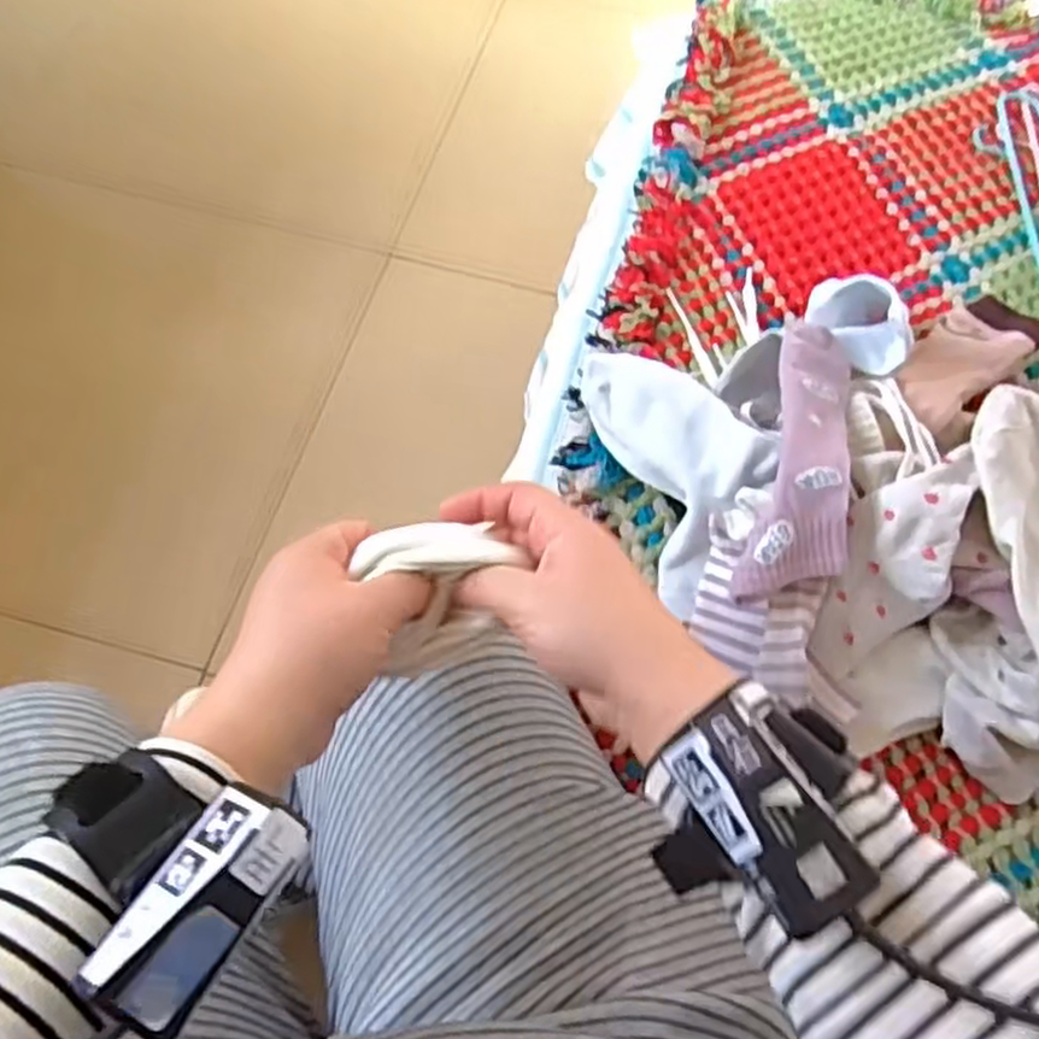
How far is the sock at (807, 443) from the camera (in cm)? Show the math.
Edges: (825, 329), (769, 597)
Physical size ≈ 15.9 cm
Apparent size = √((825 − 769)² + (597 − 329)²) = 274 px
Focal length ≈ 890 px
Distance = focal length × physical size ÷ apparent size = 890 × 15.9 ÷ 274 = 51.6 cm
